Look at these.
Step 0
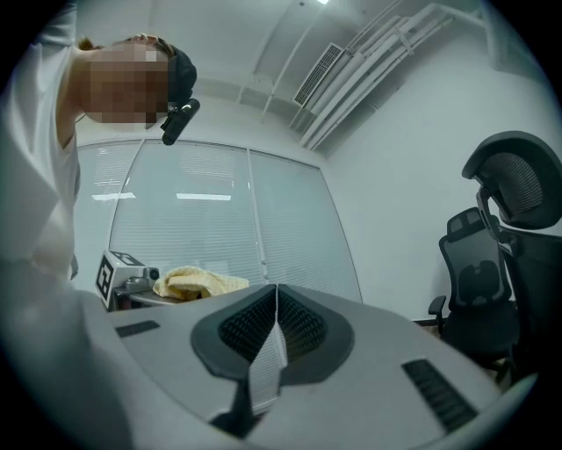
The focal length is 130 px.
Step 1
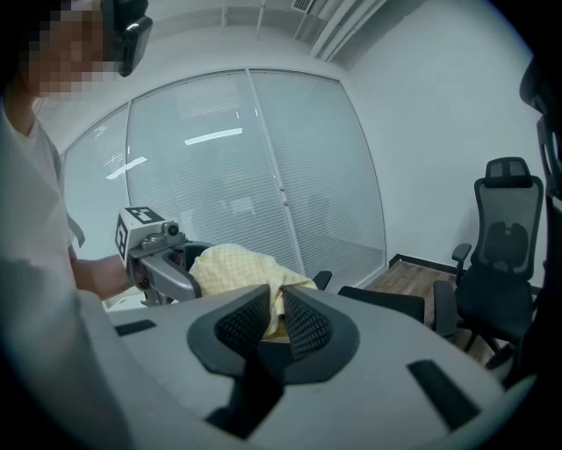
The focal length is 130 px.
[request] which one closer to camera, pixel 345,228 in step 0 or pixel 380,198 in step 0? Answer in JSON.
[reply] {"value": "pixel 380,198 in step 0"}
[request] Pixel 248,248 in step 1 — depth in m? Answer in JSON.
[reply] {"value_m": 0.86}
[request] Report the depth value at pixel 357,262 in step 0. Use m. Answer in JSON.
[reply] {"value_m": 1.37}
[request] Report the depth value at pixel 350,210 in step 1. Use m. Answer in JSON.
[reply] {"value_m": 1.06}
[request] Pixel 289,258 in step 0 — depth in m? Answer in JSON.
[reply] {"value_m": 1.03}
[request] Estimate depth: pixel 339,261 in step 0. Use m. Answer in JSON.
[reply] {"value_m": 1.26}
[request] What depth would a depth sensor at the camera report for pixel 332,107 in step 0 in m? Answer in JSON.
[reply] {"value_m": 1.24}
